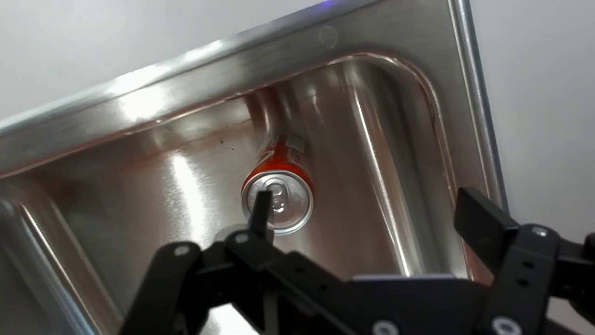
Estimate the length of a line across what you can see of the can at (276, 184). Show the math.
True size ≈ 5.1 cm
Endpoints: (242, 186), (312, 183)
Size in the image = √((312 - 242)² + (186 - 183)²) = 70 px
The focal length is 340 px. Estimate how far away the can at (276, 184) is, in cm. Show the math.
Depth = focal length · true size / size in the image = 340 · 5.1 / 70 = 24.8 cm
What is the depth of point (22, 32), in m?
0.214
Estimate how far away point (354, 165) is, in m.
0.331
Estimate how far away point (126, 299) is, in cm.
38.6
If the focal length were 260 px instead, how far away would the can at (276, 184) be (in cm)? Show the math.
Depth = focal length · true size / size in the image = 260 · 5.1 / 70 = 18.9 cm
